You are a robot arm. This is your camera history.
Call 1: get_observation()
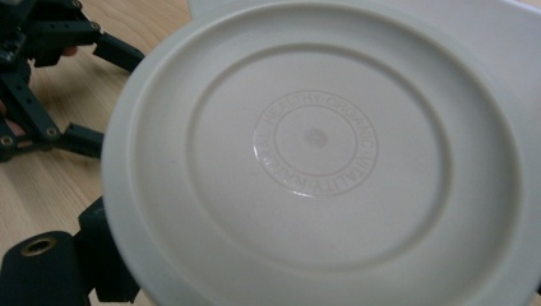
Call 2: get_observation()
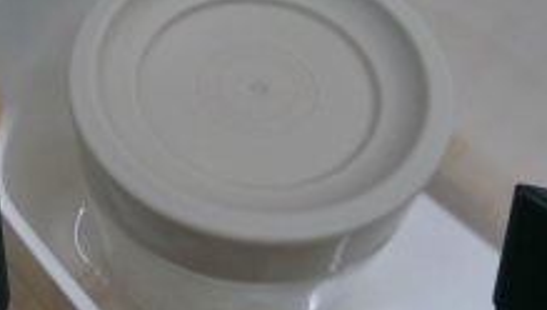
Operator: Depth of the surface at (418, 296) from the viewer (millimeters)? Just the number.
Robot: 187
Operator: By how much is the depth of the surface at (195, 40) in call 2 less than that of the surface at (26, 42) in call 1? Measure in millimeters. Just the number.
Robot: 68
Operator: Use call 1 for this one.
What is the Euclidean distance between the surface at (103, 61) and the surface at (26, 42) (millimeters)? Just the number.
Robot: 92
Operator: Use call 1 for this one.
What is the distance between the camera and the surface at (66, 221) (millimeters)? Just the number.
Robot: 192
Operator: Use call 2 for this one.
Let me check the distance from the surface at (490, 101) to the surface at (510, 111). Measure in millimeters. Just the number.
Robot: 7
